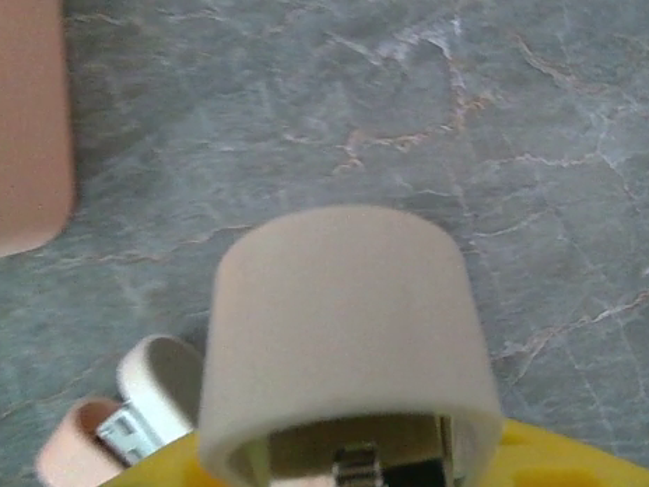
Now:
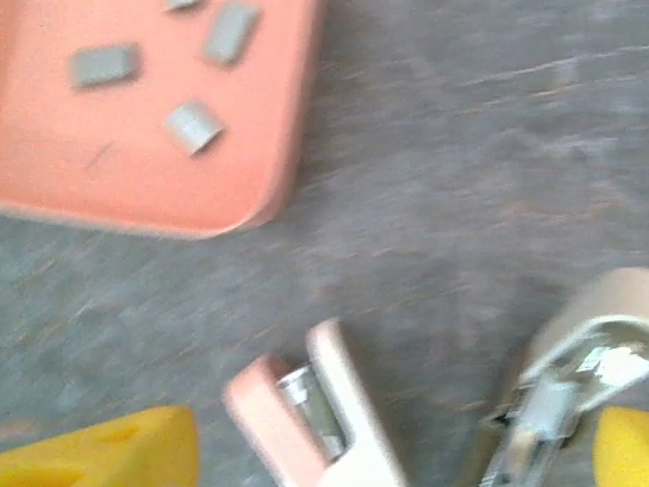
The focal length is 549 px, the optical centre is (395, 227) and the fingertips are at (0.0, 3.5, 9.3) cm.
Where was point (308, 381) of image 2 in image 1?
[132, 421]
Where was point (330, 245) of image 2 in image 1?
[144, 244]
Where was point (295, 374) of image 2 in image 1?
[115, 417]
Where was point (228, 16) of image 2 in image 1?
out of view
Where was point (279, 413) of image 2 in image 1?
[101, 469]
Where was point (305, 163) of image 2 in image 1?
[88, 148]
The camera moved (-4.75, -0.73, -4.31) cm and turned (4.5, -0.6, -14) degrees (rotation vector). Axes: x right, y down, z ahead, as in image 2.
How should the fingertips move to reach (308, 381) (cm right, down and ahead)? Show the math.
Same point in image 1: (132, 421)
Lens distortion: small
With the camera's turn undone = (132, 421) rotated by (-4.5, 0.6, 14) degrees = (87, 398)
Parallax in x = 87 − 308 = -221 px
Pixels from centre = 87 − 395 = -308 px
Depth = (focal length × move right − pixels from centre × move ahead) / parallax = (549 × (-4.75) − (-308) × (-4.31)) / (-221) = (-2607.75 − 1327.48) / (-221) = -3935.23 / (-221) = 17.8 cm
Right of the camera = (x − centre x) × depth / focal length = (308 − 395) × 17.8 / 549 = -2.8 cm
Down from the camera = (y − centre y) × depth / focal length = (381 − 227) × 17.8 / 549 = 5.0 cm
Offset = (right, down, depth) − fingertips = (-2.8, 5.0, 17.8) − (0.0, 3.5, 9.3) = (-2.8, 1.5, 8.5) cm
Between the fingers? no
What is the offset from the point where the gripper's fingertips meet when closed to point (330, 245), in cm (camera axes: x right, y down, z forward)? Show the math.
Same point in image 1: (144, 244)
Lens distortion: small
With the camera's turn undone = (144, 244) rotated by (-4.5, 0.6, 14) degrees = (149, 226)
Parallax in x = 149 − 330 = -181 px
Pixels from centre = 149 − 395 = -246 px
Depth = (focal length × move right − pixels from centre × move ahead) / parallax = (549 × (-4.75) − (-246) × (-4.31)) / (-181) = (-2607.75 − 1060.26) / (-181) = -3668.01 / (-181) = 20.3 cm
Right of the camera = (x − centre x) × depth / focal length = (330 − 395) × 20.3 / 549 = -2.4 cm
Down from the camera = (y − centre y) × depth / focal length = (245 − 227) × 20.3 / 549 = 0.7 cm
Offset = (right, down, depth) − fingertips = (-2.4, 0.7, 20.3) − (0.0, 3.5, 9.3) = (-2.4, -2.8, 11.0) cm
Between the fingers? no
